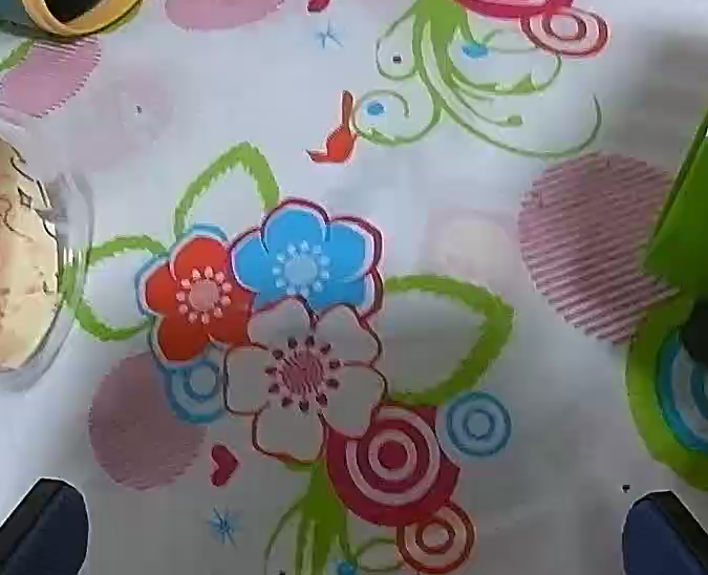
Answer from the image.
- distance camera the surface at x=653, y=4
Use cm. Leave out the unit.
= 21.0
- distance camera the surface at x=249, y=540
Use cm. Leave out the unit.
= 14.1
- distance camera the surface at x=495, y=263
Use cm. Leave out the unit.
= 16.7
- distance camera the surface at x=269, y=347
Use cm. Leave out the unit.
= 16.5
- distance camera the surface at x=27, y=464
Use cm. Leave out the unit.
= 15.9
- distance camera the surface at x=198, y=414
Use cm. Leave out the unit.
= 15.9
